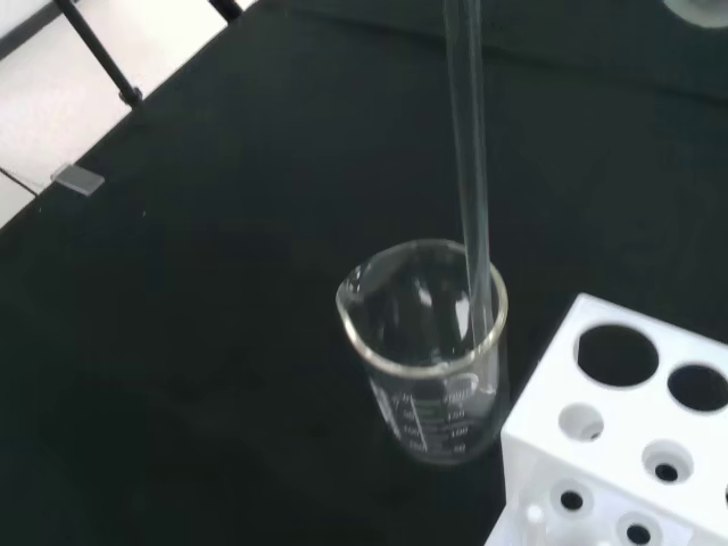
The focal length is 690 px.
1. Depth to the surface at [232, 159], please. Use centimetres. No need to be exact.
52 cm
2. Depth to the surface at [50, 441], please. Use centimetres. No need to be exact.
39 cm
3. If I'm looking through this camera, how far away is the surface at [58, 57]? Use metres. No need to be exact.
2.12 m
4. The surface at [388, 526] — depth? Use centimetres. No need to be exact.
33 cm
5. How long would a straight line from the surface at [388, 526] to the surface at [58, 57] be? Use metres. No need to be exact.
2.17 m
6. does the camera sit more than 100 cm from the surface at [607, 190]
no
